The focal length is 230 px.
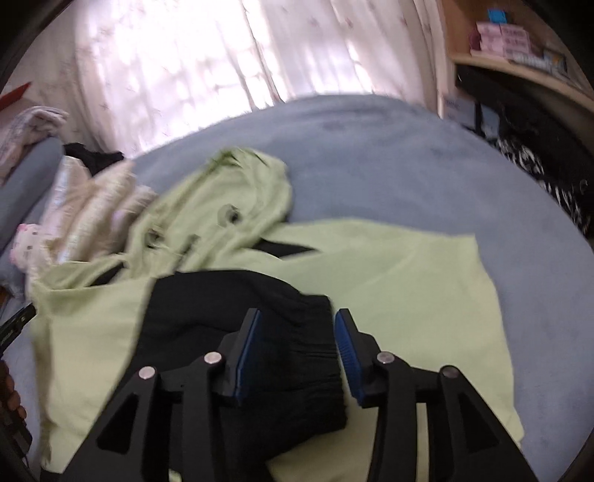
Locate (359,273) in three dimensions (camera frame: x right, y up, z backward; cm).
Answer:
(5.3, -1.6, -19.2)

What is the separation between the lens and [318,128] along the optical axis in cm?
48.8

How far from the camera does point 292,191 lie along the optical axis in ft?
1.028

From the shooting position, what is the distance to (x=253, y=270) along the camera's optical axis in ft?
0.702

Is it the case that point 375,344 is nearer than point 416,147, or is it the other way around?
point 375,344

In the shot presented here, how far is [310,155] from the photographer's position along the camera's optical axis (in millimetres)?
391

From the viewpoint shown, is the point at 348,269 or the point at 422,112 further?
the point at 422,112

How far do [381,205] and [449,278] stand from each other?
5.07 inches

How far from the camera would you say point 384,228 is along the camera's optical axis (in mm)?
223

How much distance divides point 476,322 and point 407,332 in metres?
0.058

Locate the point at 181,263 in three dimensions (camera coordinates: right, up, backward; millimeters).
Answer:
(-135, -10, -239)

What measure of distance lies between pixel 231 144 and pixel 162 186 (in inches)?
8.46

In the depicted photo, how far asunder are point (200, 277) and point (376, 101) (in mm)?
822

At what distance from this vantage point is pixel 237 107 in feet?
3.030

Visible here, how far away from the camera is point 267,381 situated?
131 millimetres

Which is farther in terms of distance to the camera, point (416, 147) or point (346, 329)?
point (416, 147)

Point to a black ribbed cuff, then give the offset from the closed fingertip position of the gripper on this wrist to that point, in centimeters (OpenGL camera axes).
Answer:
(297, 356), offset (-0.1, -3.3, -1.4)

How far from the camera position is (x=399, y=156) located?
0.339 metres
